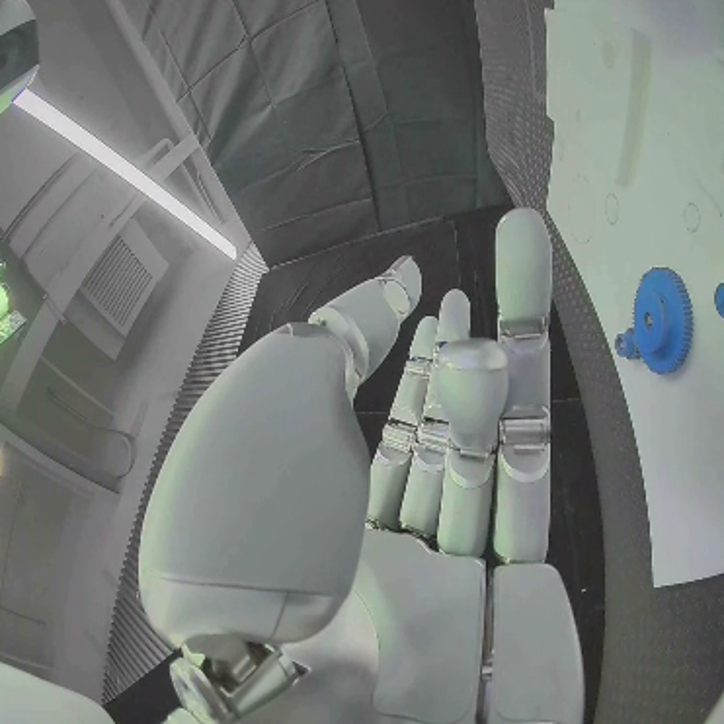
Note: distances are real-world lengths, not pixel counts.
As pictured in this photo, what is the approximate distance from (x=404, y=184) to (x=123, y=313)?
197.4cm

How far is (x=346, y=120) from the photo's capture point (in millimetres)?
944

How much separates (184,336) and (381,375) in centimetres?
180.0

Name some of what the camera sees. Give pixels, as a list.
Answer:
- gear (660, 319)

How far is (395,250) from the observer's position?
1.178 meters

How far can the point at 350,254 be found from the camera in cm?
128.7

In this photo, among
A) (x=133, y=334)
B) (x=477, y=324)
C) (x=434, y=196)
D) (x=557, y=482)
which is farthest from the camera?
(x=133, y=334)

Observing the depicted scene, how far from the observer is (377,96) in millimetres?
870

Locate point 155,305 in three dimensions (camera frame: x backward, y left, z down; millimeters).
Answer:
(-1670, 1602, -371)

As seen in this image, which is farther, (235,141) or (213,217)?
(213,217)

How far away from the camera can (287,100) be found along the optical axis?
889 mm

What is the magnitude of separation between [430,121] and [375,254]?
536mm

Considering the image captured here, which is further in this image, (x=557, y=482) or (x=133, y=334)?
(x=133, y=334)

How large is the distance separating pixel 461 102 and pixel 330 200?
688 millimetres

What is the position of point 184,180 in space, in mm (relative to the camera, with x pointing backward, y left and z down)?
(-1978, 1672, -1416)

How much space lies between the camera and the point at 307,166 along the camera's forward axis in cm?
109.0

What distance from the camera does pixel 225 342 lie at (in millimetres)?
1352

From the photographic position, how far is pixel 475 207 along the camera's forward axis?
1.147 meters
